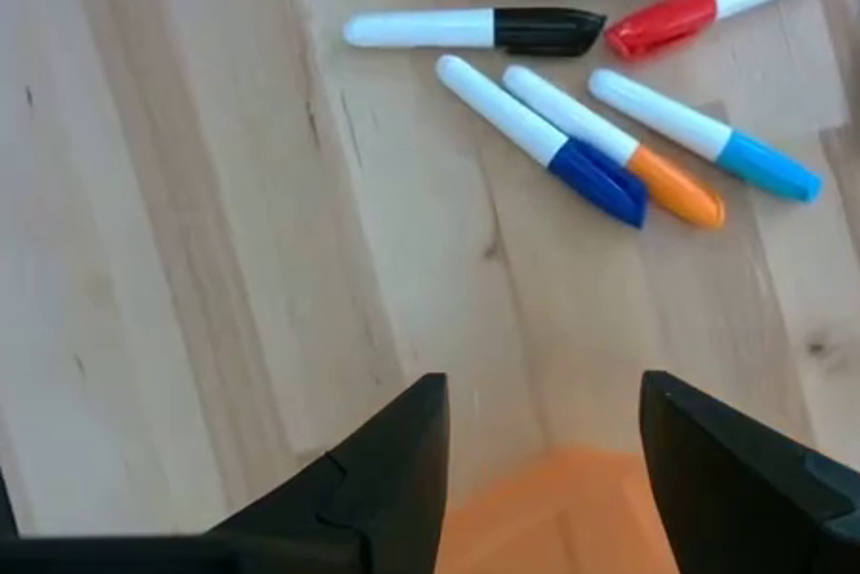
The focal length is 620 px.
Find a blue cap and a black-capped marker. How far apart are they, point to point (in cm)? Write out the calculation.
Blue cap: pixel (583, 168), depth ≈ 20.3 cm
Black-capped marker: pixel (549, 31), depth ≈ 20.7 cm
Difference across the image ≈ 4.8 cm
Depth difference = 20.7 − 20.3 = 0.4 cm
Straight-line distance = √(difference across the image² + depth difference²) = √(4.8² + 0.4²) = 4.8 cm
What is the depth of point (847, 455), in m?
0.218
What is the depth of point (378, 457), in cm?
7.4
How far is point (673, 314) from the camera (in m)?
0.216
